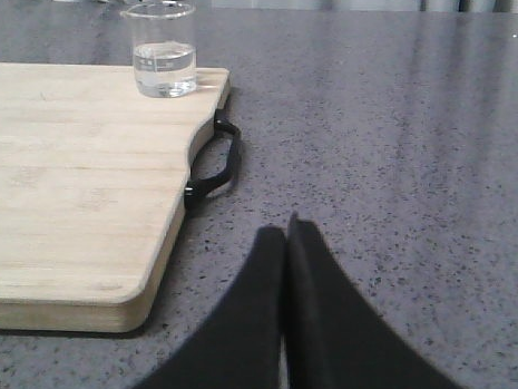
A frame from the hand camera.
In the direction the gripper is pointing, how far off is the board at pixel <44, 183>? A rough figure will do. 15 cm.
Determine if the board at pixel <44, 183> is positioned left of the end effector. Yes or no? Yes.
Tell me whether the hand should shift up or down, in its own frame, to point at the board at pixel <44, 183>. Down.
